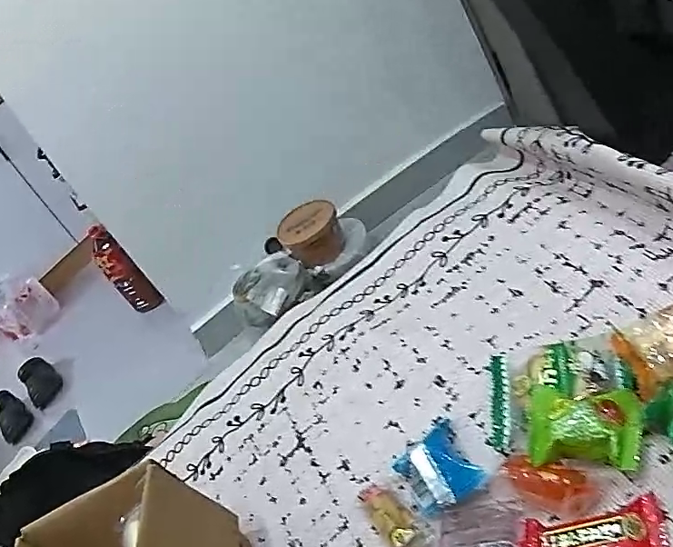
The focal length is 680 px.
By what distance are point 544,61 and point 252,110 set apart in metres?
1.040

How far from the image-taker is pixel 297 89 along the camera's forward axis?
142.7cm

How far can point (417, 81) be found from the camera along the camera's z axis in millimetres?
1502

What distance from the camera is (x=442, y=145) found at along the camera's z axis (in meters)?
1.575

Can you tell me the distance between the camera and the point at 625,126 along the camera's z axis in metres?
0.423

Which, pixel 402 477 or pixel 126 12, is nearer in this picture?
pixel 402 477

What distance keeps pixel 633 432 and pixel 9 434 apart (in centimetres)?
190.8

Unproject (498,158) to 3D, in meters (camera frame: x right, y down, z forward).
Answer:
(0.140, -0.105, 0.590)

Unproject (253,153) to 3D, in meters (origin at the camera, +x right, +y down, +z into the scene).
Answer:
(-0.182, -0.260, 1.447)

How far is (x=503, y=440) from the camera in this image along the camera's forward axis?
0.351m

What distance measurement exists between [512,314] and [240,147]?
3.602ft

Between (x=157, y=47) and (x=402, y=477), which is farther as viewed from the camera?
(x=157, y=47)

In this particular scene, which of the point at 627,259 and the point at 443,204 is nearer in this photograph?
the point at 627,259

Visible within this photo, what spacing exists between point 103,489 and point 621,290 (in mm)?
346

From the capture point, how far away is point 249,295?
1340 mm

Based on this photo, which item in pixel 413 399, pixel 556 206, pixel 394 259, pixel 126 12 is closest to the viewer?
pixel 413 399

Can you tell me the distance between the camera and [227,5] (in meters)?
1.310

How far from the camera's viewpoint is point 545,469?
31.1 centimetres

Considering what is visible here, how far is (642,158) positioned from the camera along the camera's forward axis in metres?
0.423

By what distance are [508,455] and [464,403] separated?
0.049 metres

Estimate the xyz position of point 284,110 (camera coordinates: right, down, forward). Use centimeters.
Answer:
(-11.9, -35.0, 143.3)

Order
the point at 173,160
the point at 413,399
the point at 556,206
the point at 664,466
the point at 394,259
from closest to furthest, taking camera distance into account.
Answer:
the point at 664,466 → the point at 413,399 → the point at 556,206 → the point at 394,259 → the point at 173,160

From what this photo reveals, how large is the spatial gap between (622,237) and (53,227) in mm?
2422
